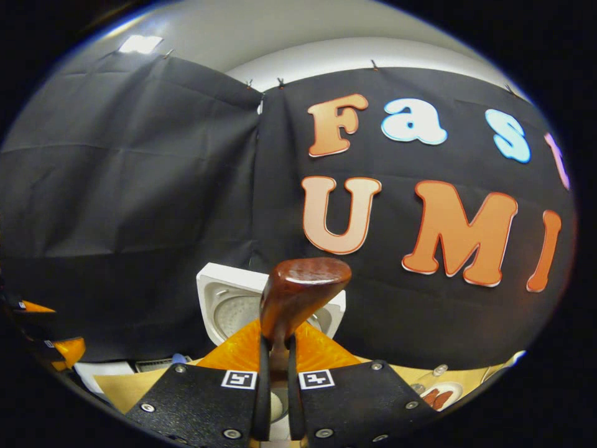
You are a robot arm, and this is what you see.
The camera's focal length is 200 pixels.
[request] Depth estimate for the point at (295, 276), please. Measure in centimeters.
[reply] Close to 7.2 cm.
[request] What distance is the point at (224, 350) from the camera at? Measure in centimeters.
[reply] 8.3 cm or so.
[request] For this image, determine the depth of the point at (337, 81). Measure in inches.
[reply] It's roughly 29.6 in from the lens.
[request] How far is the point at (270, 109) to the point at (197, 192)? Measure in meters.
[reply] Roughly 0.699 m.
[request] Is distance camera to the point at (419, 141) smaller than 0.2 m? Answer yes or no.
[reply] no
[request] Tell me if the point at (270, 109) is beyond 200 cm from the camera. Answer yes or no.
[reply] no
